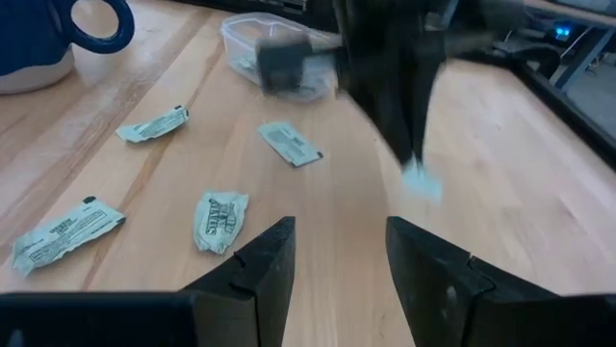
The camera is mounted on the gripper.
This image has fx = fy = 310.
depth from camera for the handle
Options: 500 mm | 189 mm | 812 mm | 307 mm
307 mm

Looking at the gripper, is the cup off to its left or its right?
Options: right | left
left

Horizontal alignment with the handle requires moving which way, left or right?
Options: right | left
left

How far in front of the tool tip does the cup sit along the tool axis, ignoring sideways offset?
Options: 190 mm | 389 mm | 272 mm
190 mm

